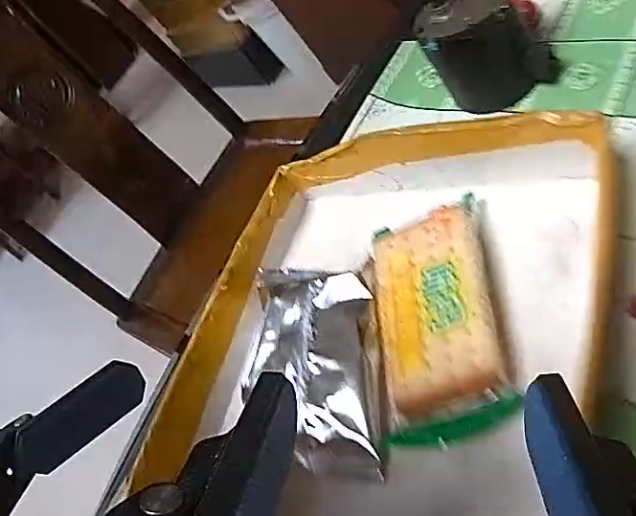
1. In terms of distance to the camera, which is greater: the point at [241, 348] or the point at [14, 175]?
The point at [14, 175].
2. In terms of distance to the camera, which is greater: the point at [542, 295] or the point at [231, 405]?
The point at [231, 405].
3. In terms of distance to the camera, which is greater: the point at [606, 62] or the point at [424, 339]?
The point at [606, 62].
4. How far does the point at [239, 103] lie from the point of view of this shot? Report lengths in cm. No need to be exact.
228 cm.
